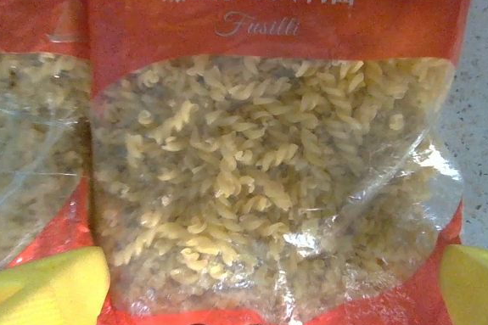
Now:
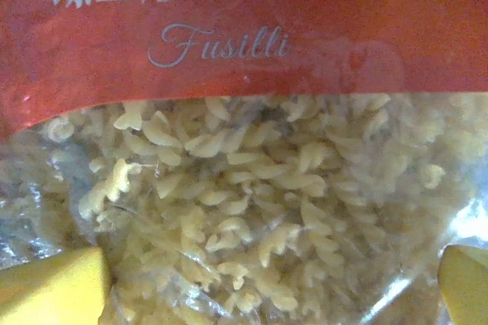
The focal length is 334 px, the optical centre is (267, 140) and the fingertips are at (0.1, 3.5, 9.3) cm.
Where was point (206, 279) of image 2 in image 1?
[232, 186]
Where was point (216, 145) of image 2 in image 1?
[248, 91]
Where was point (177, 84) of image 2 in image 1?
[230, 46]
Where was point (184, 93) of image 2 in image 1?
[233, 52]
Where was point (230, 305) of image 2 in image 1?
[248, 207]
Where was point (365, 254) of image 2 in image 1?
[346, 175]
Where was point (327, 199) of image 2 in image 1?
[321, 134]
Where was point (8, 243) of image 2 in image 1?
[105, 162]
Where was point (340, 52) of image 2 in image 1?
[330, 35]
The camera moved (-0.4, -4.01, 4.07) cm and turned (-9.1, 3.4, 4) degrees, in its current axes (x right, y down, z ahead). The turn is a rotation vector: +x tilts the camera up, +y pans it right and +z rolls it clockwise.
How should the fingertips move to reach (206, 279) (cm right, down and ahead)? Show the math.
Match in image 1: (232, 186)
Lens distortion: small
Corrected for the turn = (232, 186) rotated by (9.1, -3.4, -4) degrees = (214, 136)
Disparity in y = 136 - 279 = -143 px
Pixels from centre = 136 - 140 = -4 px
Depth = (focal length · move down - pixels from centre · move ahead) / disparity = (334 · (-4.01) - (-4) · 4.07) / (-143) = (-1339.34 - (-16.28)) / (-143) = -1323.06 / (-143) = 9.3 cm
Right of the camera = (x - centre x) · depth / focal length = (206 - 267) · 9.3 / 334 = -1.7 cm
Down from the camera = (y - centre y) · depth / focal length = (279 - 140) · 9.3 / 334 = 3.9 cm
Offset = (right, down, depth) - fingertips = (-1.7, 3.9, 9.3) - (0.1, 3.5, 9.3) = (-1.8, 0.4, 0.0) cm
Is that point where the fingertips would close? yes
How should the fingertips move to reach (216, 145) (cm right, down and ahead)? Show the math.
Match in image 1: (248, 91)
Lens distortion: small
Corrected for the turn = (248, 91) rotated by (9.1, -3.4, -4) degrees = (221, 37)
Disparity in y = 37 - 145 = -108 px
Pixels from centre = 37 - 140 = -103 px
Depth = (focal length · move down - pixels from centre · move ahead) / disparity = (334 · (-4.01) - (-103) · 4.07) / (-108) = (-1339.34 - (-419.21)) / (-108) = -920.13 / (-108) = 8.5 cm
Right of the camera = (x - centre x) · depth / focal length = (216 - 267) · 8.5 / 334 = -1.3 cm
Down from the camera = (y - centre y) · depth / focal length = (145 - 140) · 8.5 / 334 = 0.1 cm
Offset = (right, down, depth) - fingertips = (-1.3, 0.1, 8.5) - (0.1, 3.5, 9.3) = (-1.4, -3.4, -0.8) cm
Is that point where the fingertips would close? no
